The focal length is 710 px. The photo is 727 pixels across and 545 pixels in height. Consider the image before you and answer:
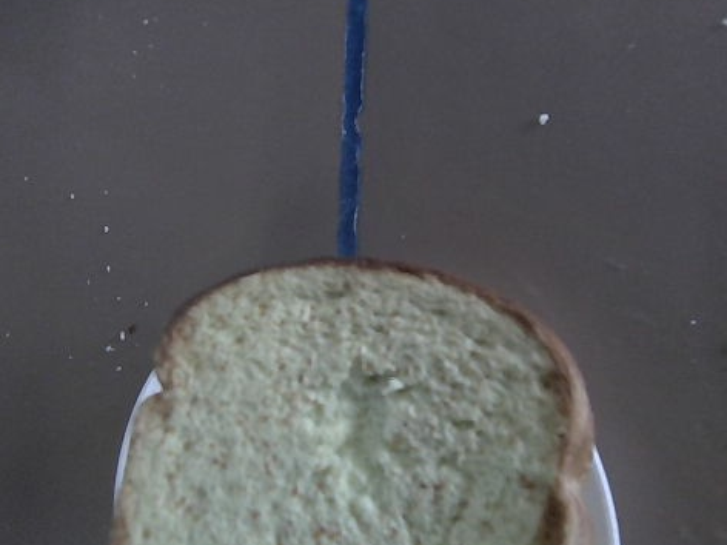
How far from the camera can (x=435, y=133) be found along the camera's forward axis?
0.285 metres

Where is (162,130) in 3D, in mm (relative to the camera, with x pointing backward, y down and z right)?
(-343, -67, -94)

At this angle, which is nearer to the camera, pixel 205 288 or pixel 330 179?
pixel 330 179

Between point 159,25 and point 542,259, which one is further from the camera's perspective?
point 159,25

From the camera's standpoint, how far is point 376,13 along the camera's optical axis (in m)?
0.301

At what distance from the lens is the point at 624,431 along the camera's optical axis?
24.5 cm

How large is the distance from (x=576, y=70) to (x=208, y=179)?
0.546 ft

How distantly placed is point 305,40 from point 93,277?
153 millimetres

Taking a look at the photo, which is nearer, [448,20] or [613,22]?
[613,22]

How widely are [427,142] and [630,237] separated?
8.8cm

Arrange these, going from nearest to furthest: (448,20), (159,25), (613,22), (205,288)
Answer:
1. (613,22)
2. (448,20)
3. (205,288)
4. (159,25)

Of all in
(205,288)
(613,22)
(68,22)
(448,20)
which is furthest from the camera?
(68,22)

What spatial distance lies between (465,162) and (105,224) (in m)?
0.182

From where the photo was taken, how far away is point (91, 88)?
14.33 inches

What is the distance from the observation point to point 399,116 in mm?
292

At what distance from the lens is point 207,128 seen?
33.2cm

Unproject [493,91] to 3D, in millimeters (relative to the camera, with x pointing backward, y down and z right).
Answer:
(-275, -70, 50)

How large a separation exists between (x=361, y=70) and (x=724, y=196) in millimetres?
151

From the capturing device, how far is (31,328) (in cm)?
36.8

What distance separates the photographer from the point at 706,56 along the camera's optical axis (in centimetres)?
24.4

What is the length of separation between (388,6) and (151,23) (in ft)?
0.406

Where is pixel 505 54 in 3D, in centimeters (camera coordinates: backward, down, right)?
(-27.5, -8.4, 5.5)

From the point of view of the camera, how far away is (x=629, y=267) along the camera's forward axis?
24.9 centimetres
